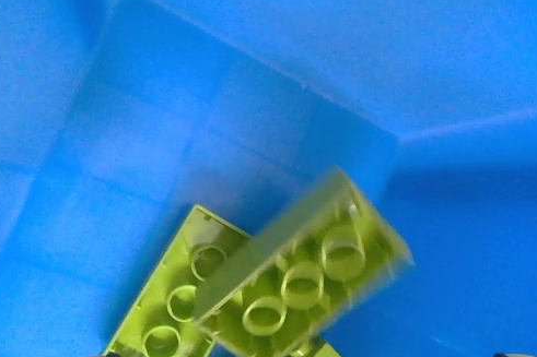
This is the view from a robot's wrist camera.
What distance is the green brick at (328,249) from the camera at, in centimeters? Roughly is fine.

Roughly 13 centimeters.

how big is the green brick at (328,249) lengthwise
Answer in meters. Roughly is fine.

Roughly 0.06 meters.

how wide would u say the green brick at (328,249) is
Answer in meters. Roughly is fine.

Roughly 0.04 meters.

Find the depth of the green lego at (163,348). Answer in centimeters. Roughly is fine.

Roughly 15 centimeters.

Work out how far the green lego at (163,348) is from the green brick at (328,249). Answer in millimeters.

Roughly 69 millimeters.

